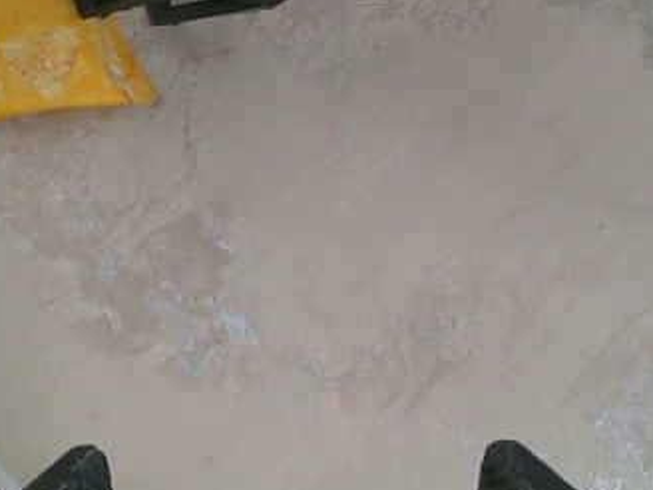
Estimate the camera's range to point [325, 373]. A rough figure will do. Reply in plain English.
Point [325, 373] appears at a camera distance of 41 cm.

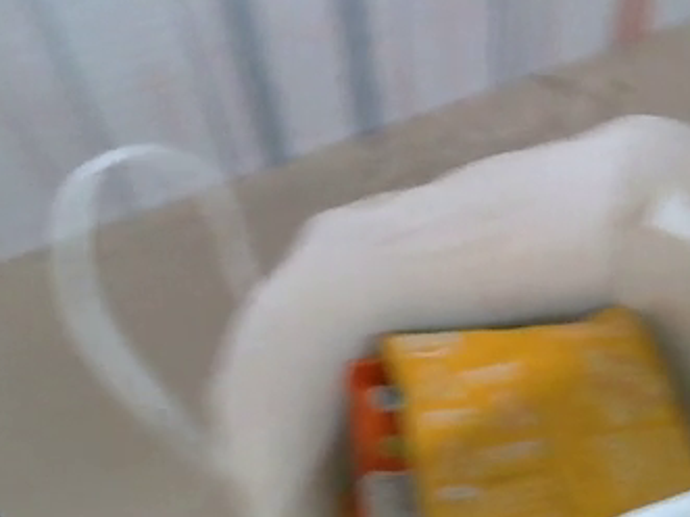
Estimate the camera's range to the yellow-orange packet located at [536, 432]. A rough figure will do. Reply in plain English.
The yellow-orange packet located at [536, 432] appears at a camera distance of 35 cm.

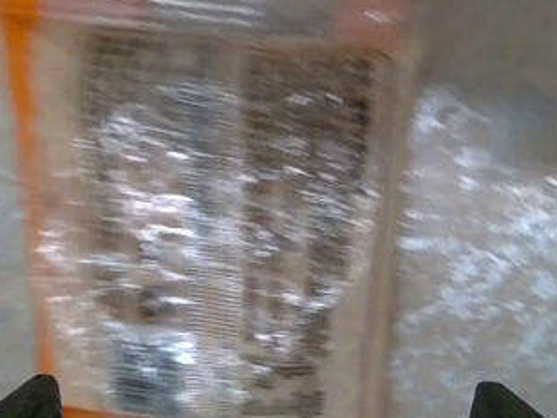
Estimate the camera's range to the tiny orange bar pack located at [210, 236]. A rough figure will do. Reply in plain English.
The tiny orange bar pack located at [210, 236] appears at a camera distance of 13 cm.

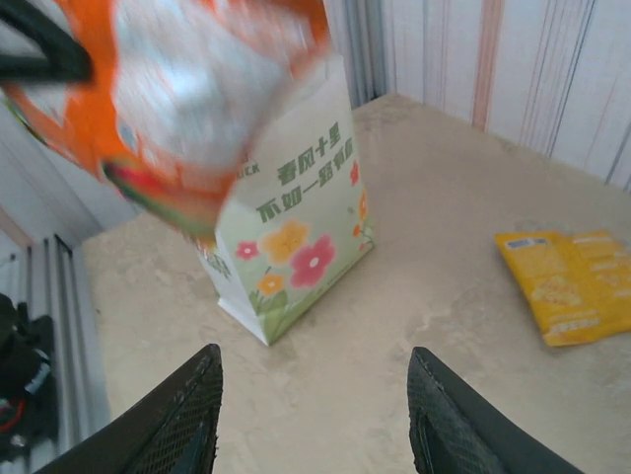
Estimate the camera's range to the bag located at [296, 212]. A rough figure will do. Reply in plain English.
The bag located at [296, 212] appears at a camera distance of 37 cm.

